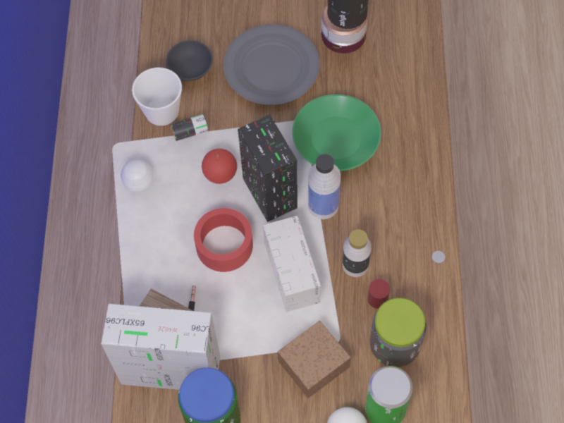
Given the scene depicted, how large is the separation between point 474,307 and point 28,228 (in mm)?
1069

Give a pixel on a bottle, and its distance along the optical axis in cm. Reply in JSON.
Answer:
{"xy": [323, 187], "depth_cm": 181.7}

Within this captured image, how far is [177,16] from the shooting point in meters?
2.12

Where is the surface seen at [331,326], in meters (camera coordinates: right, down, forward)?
(0.083, 0.191, 1.831)

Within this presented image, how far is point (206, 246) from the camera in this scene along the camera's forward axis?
190.0cm

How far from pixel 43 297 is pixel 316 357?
109.4 centimetres

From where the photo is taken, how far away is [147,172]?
191.4 cm

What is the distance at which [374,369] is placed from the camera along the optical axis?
1797 mm

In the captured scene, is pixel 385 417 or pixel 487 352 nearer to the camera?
pixel 385 417

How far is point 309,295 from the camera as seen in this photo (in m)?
1.80

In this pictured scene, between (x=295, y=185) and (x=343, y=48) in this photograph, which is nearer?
(x=295, y=185)

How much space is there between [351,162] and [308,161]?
0.253 ft

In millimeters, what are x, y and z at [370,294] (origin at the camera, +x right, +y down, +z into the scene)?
(146, 137, 1809)

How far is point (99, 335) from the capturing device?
8.534ft

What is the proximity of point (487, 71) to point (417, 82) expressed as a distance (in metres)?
0.93

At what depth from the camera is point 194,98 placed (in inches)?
80.12

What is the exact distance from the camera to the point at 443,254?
1883 mm

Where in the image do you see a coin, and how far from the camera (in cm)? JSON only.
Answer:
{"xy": [438, 256], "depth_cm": 188.2}

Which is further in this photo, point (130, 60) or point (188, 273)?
point (130, 60)
